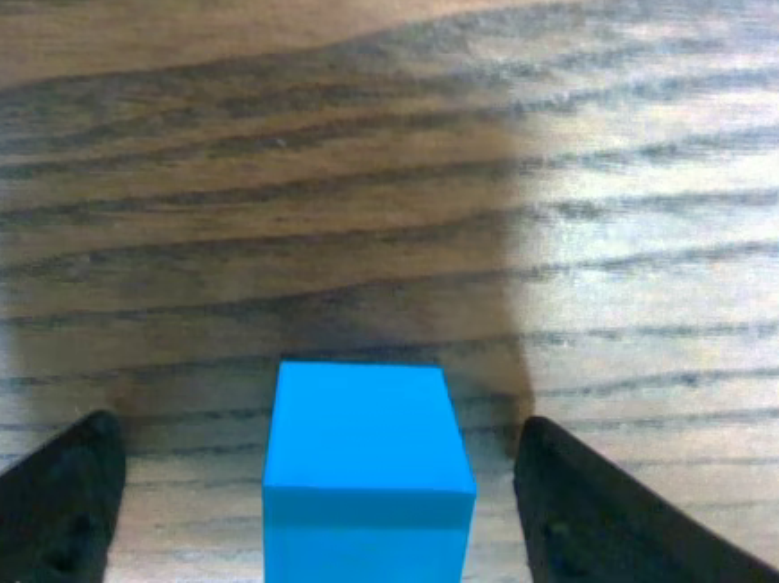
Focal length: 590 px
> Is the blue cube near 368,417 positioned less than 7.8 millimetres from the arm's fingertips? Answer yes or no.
No
